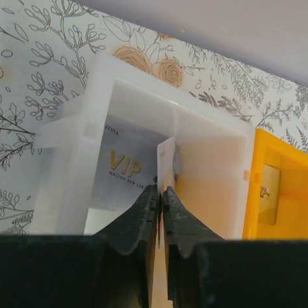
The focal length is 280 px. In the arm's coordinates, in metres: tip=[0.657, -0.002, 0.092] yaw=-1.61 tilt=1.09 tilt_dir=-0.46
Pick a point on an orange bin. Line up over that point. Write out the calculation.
Orange bin: at (256, 193)
Going straight down, the gripper lands at: (116, 188)
Offset right in the picture ≈ 0.074 m
Offset up in the picture ≈ -0.003 m
Picture right, in the arm's axes = (cos(yaw), sin(yaw)) = (cos(-1.61), sin(-1.61)) = (-0.039, -0.999)
Picture up, in the arm's axes = (-sin(yaw), cos(yaw)) = (0.999, -0.039)
Move = offset right × picture right + offset up × picture up = 0.074 × (-0.039, -0.999) + (-0.003) × (0.999, -0.039) = (-0.006, -0.074) m
Goal = tip + move = (0.657, -0.002) + (-0.006, -0.074) = (0.651, -0.076) m
Distance to move = √((-0.006)² + (-0.074)²) = 0.074 m
Lined up already (within 0.02 m)? 0.074 ≥ 0.02, so no
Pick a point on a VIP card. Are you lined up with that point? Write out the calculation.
VIP card: at (124, 168)
Going straight down, the gripper lands at: (116, 188)
Offset right in the picture ≈ 0.005 m
Offset up in the picture ≈ 0.013 m
Picture right, in the arm's axes = (cos(yaw), sin(yaw)) = (cos(-1.61), sin(-1.61)) = (-0.039, -0.999)
Picture up, in the arm's axes = (-sin(yaw), cos(yaw)) = (0.999, -0.039)
Move = offset right × picture right + offset up × picture up = 0.005 × (-0.039, -0.999) + 0.013 × (0.999, -0.039) = (0.013, -0.006) m
Goal = tip + move = (0.657, -0.002) + (0.013, -0.006) = (0.670, -0.008) m
Distance to move = √(0.013² + (-0.006)²) = 0.014 m
Lined up (within 0.02 m)? 0.014 < 0.02, so yes
